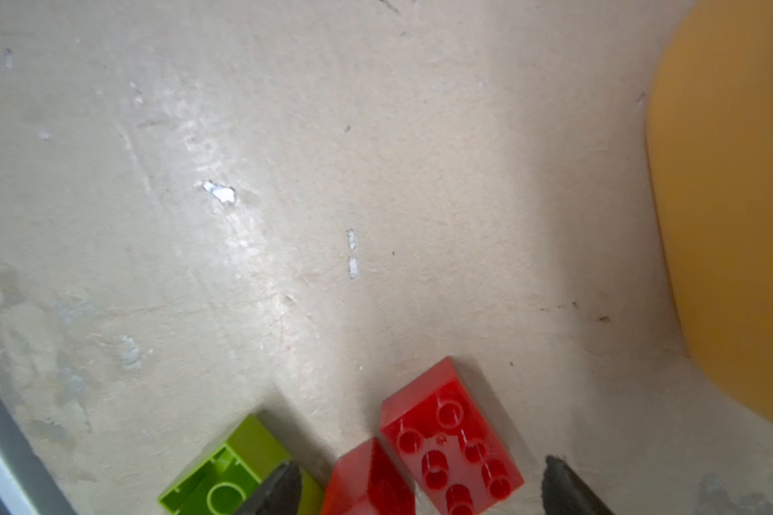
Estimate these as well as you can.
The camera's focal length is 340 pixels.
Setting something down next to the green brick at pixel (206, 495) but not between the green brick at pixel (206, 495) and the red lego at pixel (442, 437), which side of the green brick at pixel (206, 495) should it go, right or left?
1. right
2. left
2
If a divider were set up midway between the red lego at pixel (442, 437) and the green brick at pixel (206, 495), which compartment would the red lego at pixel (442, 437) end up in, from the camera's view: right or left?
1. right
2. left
1
